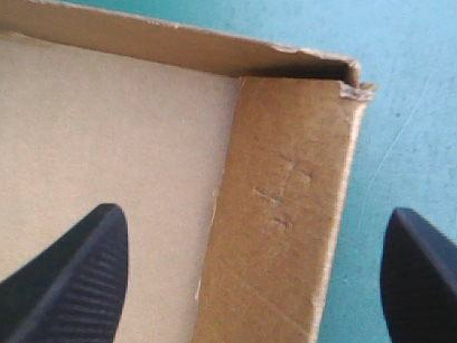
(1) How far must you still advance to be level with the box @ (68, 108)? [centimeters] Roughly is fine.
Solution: 19 cm
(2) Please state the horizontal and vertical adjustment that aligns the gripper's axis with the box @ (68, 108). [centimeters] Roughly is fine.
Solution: left 10 cm and down 4 cm
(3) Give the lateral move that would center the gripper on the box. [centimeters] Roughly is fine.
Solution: left 10 cm
